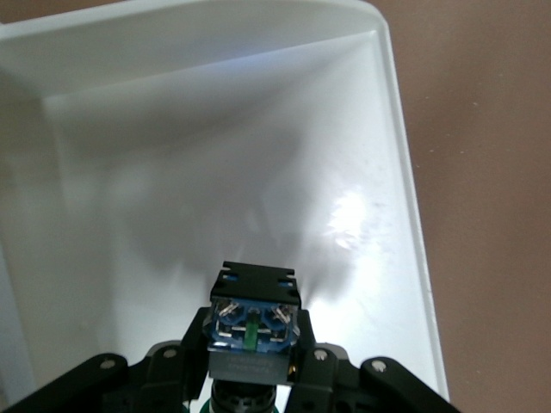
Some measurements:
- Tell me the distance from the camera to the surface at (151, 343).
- 20 cm
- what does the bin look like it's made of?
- it looks like smooth, shiny plastic.
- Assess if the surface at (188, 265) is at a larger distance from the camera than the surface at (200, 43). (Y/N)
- Y
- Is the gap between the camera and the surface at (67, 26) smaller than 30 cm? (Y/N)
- Y
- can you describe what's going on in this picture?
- a white, straight-sided bin sits on a plain brown surface, and there's nothing in it besides some shadows and glare. black gripper parts with a blue and black piece in the middle poke in from the bottom of the view.
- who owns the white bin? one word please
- unknown
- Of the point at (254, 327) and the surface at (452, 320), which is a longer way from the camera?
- The surface at (452, 320)
